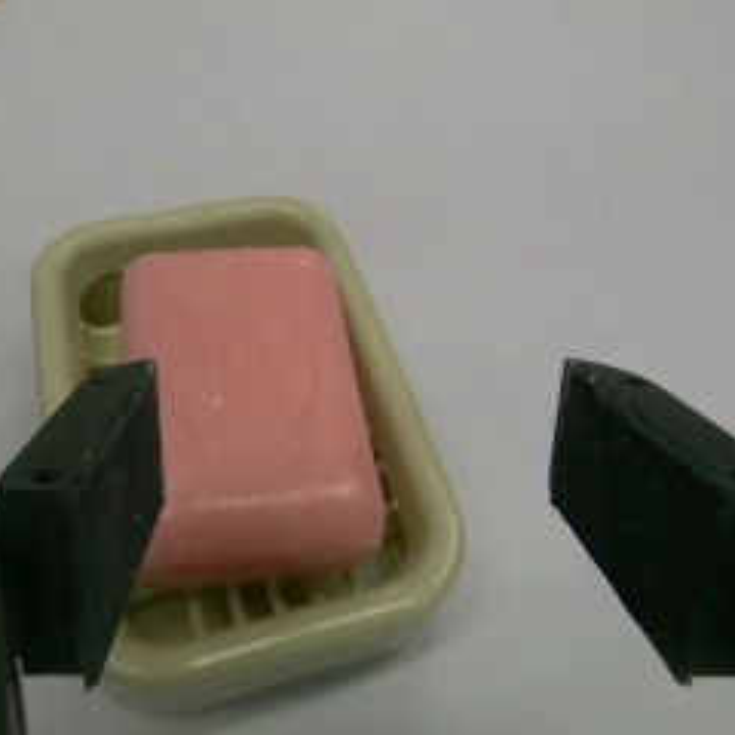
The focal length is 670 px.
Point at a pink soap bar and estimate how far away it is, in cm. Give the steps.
Location: (231, 313)
Opposite edges: (240, 248), (263, 578)
Size in pixels = √((263 − 240)² + (578 − 248)²) = 331 px
Actual size ≈ 7.8 cm
Distance from the camera = focal length × actual size ÷ size in pixels = 670 × 7.8 ÷ 331 = 15.8 cm
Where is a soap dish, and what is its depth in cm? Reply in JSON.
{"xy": [212, 641], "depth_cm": 12.8}
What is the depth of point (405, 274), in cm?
22.1
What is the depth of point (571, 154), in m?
0.258
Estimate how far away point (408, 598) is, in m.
0.135
